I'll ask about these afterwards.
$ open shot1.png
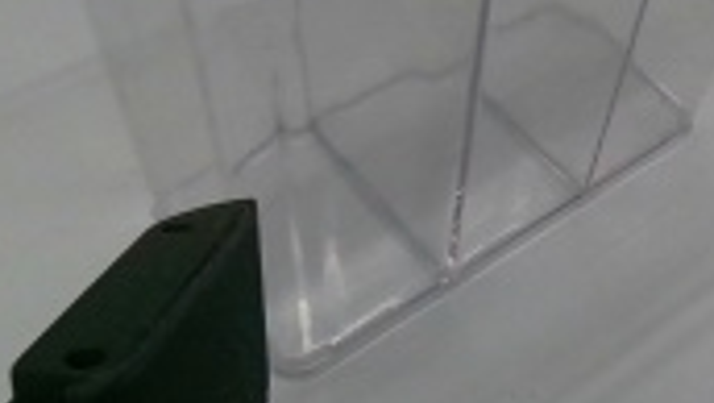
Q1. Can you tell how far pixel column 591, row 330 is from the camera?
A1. 193 millimeters

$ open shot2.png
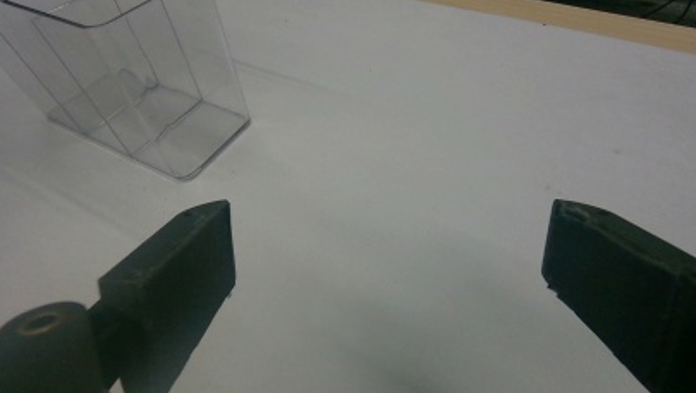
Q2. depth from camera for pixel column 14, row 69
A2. 204 millimeters

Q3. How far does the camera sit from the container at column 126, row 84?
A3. 152 millimeters

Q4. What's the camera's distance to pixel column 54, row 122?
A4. 239 millimeters

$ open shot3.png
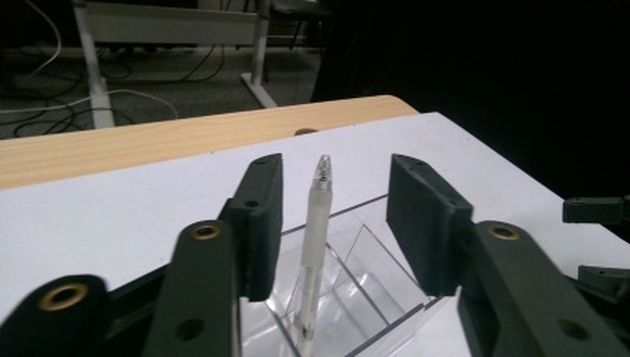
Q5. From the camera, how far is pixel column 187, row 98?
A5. 1520 millimeters

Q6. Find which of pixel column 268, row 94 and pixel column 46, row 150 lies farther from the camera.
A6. pixel column 268, row 94

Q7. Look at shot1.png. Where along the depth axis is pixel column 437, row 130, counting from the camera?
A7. 156 millimeters

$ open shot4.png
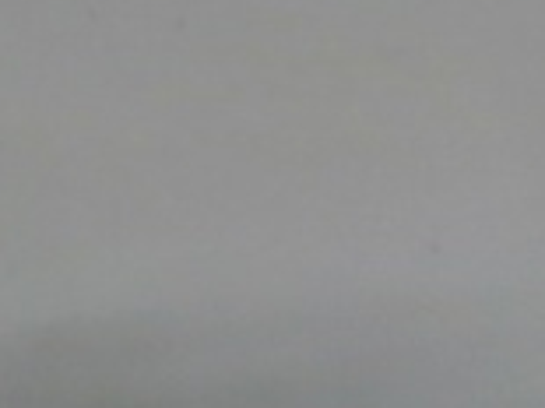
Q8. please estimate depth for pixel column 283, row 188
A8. 205 millimeters

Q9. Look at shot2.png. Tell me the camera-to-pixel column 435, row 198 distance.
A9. 187 millimeters

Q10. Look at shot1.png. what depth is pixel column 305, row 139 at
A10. 140 millimeters

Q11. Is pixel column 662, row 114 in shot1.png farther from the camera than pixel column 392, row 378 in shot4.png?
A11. yep

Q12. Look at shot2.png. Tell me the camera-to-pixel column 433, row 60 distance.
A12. 261 millimeters

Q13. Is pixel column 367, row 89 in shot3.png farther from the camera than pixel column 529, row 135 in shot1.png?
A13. yep

